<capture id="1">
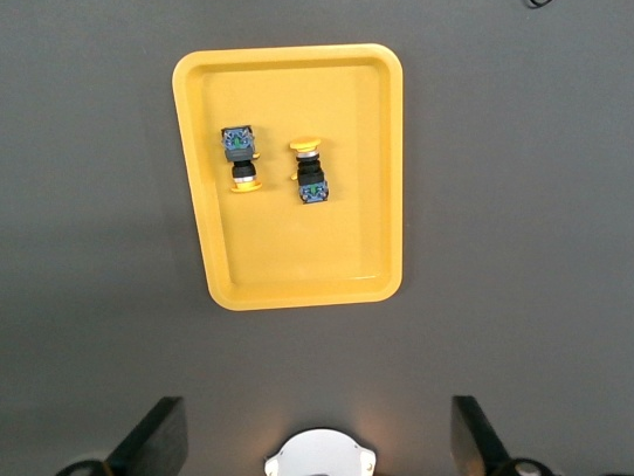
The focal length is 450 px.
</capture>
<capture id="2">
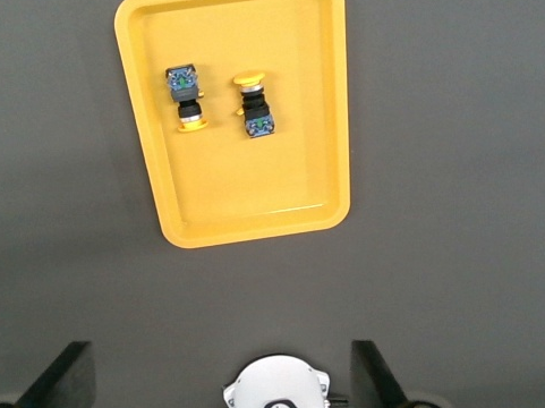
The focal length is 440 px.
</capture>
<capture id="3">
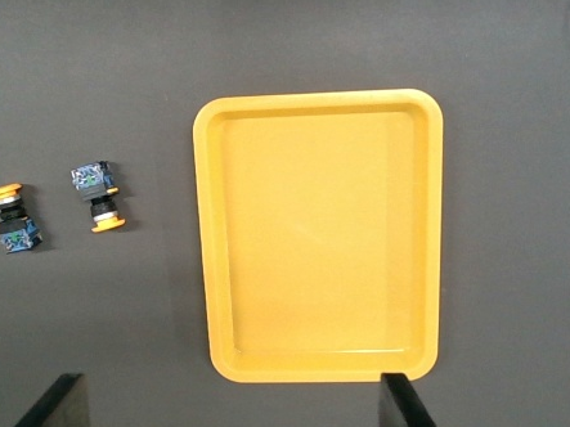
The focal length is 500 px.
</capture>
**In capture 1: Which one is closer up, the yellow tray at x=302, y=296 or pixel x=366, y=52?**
Pixel x=366, y=52.

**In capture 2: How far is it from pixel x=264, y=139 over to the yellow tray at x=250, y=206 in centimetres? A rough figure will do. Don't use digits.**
Ten centimetres.

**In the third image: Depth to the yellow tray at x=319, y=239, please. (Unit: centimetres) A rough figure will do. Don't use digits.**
Fifty-eight centimetres.

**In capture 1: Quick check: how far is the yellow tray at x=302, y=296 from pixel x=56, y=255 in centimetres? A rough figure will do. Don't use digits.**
Thirty-four centimetres.

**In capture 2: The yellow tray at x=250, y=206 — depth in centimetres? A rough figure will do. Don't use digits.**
Sixty-three centimetres.

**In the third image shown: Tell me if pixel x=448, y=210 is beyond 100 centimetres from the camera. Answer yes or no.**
No.

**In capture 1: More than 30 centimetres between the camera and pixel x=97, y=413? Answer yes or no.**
Yes.

